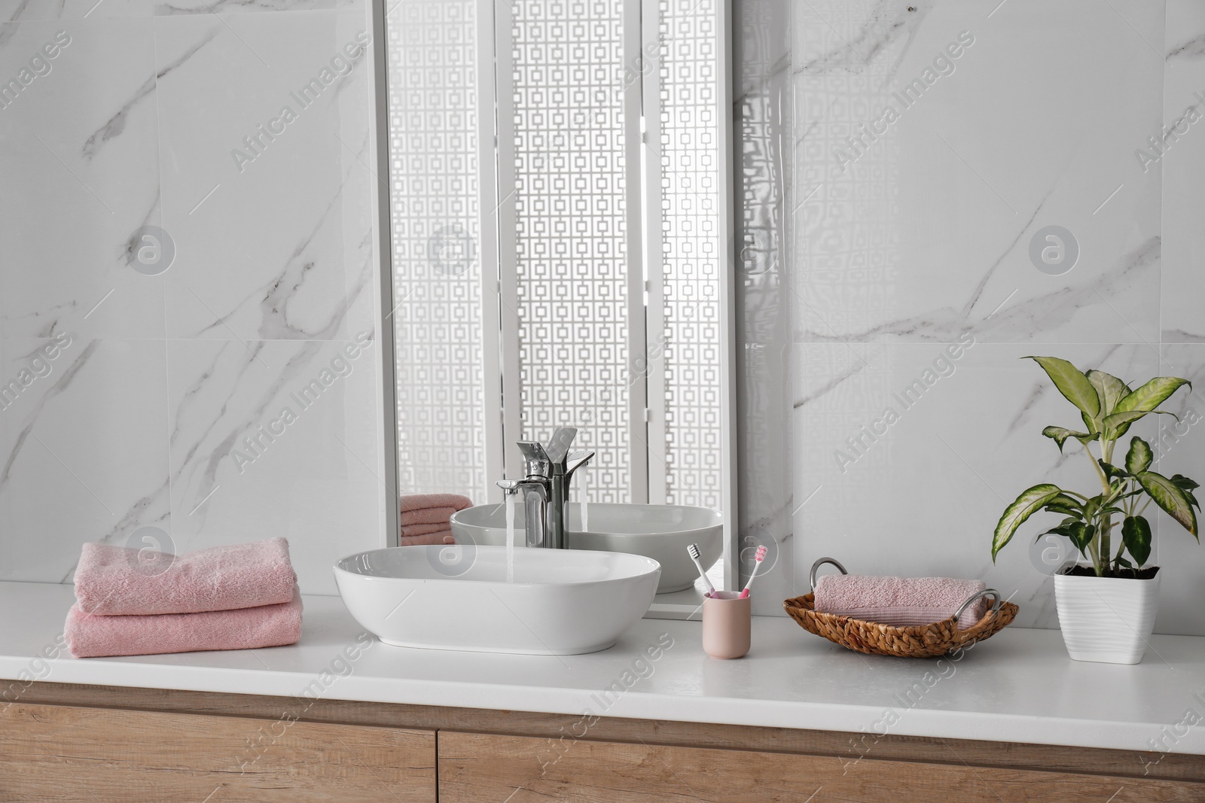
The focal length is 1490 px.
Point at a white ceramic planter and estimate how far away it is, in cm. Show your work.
Pixel: (1106, 616)
Endpoints: (1058, 609), (1154, 622)
Size in the image = √((1154 - 1058)² + (622 - 609)²) = 97 px
Actual size ≈ 14.6 cm
Distance from the camera = focal length × actual size / size in the image = 1490 × 14.6 / 97 = 224.3 cm
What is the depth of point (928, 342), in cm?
250.2
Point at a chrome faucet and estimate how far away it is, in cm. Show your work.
Pixel: (546, 487)
Endpoints: (536, 545), (559, 427)
Size in the image = √((559 - 536)² + (545 - 427)²) = 120 px
Actual size ≈ 20.9 cm
Distance from the camera = focal length × actual size / size in the image = 1490 × 20.9 / 120 = 259.5 cm
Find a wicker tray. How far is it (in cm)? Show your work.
Pixel: (898, 637)
Endpoints: (792, 618), (1004, 628)
Size in the image = √((1004 - 792)² + (628 - 618)²) = 212 px
Actual size ≈ 32.3 cm
Distance from the camera = focal length × actual size / size in the image = 1490 × 32.3 / 212 = 227.0 cm
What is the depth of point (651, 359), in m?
2.550
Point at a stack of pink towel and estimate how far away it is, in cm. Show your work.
Pixel: (184, 601)
Endpoints: (68, 613), (299, 594)
Size in the image = √((299 - 68)² + (613 - 594)²) = 232 px
Actual size ≈ 37.3 cm
Distance from the camera = focal length × actual size / size in the image = 1490 × 37.3 / 232 = 239.6 cm
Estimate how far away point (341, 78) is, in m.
2.729
